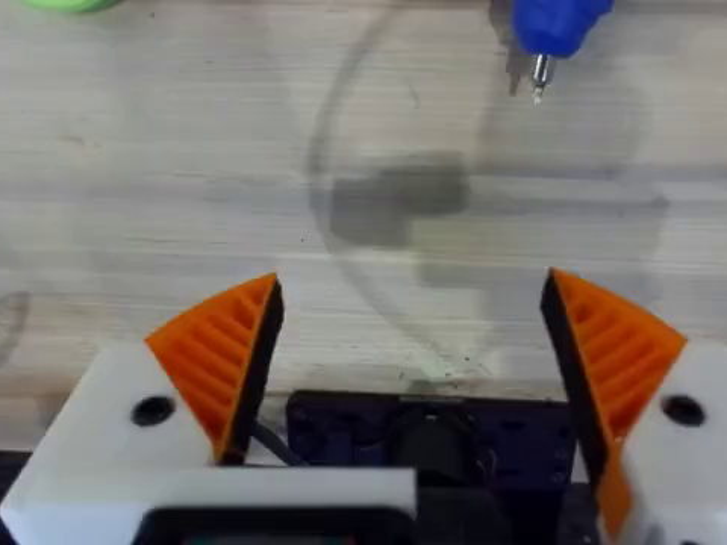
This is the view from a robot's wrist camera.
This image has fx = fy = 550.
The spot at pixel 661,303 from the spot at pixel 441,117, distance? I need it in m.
0.181

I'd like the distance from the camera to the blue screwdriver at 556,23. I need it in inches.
9.7

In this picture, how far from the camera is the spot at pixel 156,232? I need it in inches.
14.1

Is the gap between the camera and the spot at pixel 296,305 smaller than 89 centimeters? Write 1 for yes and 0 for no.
1

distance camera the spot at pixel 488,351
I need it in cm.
36.3

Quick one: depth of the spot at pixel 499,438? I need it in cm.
37.1

